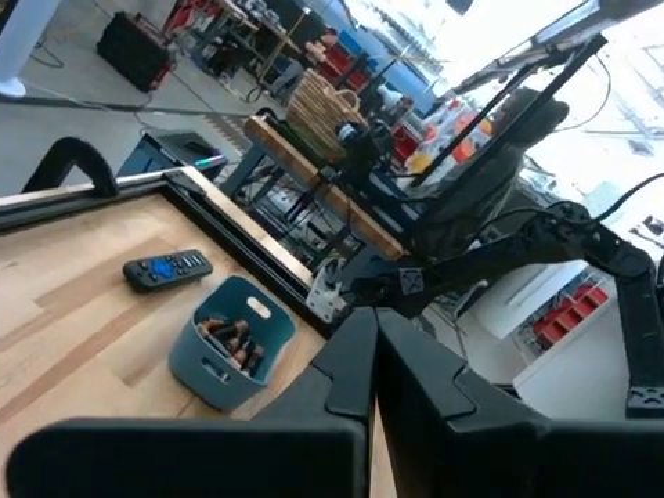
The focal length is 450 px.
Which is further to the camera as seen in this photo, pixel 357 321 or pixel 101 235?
pixel 101 235

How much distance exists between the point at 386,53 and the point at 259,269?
4.739 meters

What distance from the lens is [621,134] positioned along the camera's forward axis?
4666 mm

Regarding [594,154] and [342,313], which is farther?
[594,154]

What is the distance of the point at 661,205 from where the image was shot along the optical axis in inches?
183.02

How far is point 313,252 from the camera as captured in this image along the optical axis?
320.2cm

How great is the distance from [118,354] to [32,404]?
90 millimetres

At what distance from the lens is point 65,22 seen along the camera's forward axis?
340.5 cm

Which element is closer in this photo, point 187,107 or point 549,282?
point 187,107

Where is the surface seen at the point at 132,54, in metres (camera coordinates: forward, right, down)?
(3.567, -1.589, -1.545)

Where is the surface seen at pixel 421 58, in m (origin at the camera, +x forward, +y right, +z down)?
(4.801, 0.959, -2.044)

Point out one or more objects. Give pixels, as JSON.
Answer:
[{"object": "table", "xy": [293, 363]}]

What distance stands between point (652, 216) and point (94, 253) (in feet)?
18.431

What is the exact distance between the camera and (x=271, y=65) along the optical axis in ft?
17.682

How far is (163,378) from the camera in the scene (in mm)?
420

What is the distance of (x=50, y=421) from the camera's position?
0.317 m

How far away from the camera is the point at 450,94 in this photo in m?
4.757

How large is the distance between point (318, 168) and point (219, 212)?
1.113m
